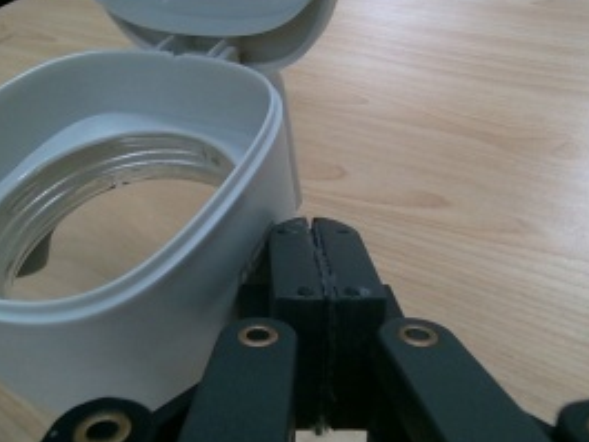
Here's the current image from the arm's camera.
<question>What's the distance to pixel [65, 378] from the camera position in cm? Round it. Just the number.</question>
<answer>9</answer>
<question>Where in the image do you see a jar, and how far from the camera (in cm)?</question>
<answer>[90, 223], 23 cm</answer>
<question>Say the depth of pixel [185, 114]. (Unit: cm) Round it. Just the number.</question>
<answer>16</answer>
